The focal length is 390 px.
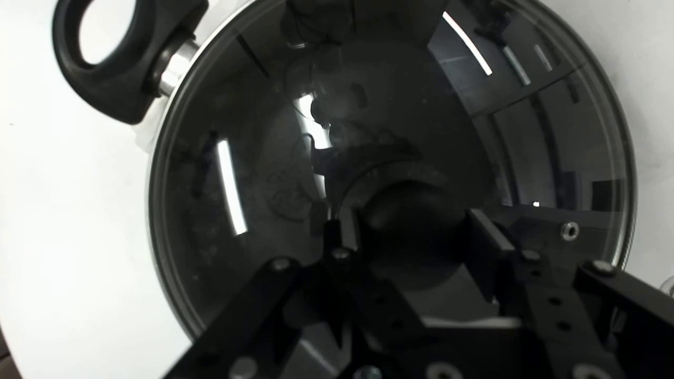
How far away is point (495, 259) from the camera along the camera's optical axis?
0.135 m

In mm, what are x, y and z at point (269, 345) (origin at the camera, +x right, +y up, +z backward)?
(-17, -39, -97)

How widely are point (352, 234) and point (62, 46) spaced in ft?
0.605

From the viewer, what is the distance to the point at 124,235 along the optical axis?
327mm

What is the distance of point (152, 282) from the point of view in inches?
13.13

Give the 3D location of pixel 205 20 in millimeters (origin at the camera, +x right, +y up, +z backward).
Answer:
(-102, 130, -296)

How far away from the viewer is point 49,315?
13.36 inches

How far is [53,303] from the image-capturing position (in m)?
0.338

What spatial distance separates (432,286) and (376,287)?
0.070 metres

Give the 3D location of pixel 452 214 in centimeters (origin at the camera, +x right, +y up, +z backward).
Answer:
(4.7, -1.0, -15.9)

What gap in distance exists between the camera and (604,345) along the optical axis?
0.117 m

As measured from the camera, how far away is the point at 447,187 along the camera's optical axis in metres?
0.167

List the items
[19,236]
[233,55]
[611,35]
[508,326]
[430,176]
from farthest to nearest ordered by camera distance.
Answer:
1. [19,236]
2. [611,35]
3. [233,55]
4. [430,176]
5. [508,326]

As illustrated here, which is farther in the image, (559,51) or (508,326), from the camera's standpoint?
(559,51)

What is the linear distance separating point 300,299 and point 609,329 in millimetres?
94

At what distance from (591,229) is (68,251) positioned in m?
0.391

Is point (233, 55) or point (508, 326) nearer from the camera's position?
point (508, 326)

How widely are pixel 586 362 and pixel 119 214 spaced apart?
0.340 meters

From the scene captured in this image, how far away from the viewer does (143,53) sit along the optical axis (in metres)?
0.205

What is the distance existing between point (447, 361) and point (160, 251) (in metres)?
0.175

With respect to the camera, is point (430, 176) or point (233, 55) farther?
point (233, 55)

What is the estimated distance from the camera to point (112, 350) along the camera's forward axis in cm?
34.4

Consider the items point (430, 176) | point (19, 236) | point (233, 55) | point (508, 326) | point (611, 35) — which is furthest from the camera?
point (19, 236)
